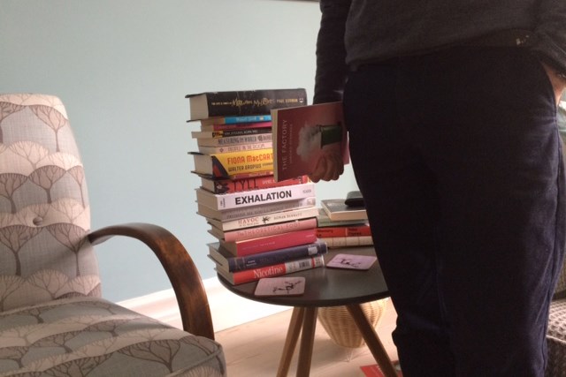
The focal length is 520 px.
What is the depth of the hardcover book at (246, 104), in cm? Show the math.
Endpoints: (189, 107), (307, 97)
Actual size: about 24.0 cm
Apparent size = sqrt((307 - 189)^2 + (107 - 97)^2) = 118 px
Distance = focal length * actual size / apparent size = 520 * 24.0 / 118 = 105.8 cm
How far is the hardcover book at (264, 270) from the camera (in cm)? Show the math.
Endpoints: (217, 274), (324, 264)
Actual size: about 21.6 cm
Apparent size = sqrt((324 - 217)^2 + (274 - 264)^2) = 107 px
Distance = focal length * actual size / apparent size = 520 * 21.6 / 107 = 105.0 cm
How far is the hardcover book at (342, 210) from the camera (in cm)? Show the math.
Endpoints: (323, 210), (365, 208)
Actual size: about 9.7 cm
Apparent size = sqrt((365 - 323)^2 + (210 - 208)^2) = 42 px
Distance = focal length * actual size / apparent size = 520 * 9.7 / 42 = 120.1 cm
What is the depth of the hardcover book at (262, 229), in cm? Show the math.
Endpoints: (213, 235), (317, 225)
Actual size: about 21.6 cm
Apparent size = sqrt((317 - 213)^2 + (235 - 225)^2) = 104 px
Distance = focal length * actual size / apparent size = 520 * 21.6 / 104 = 108.0 cm
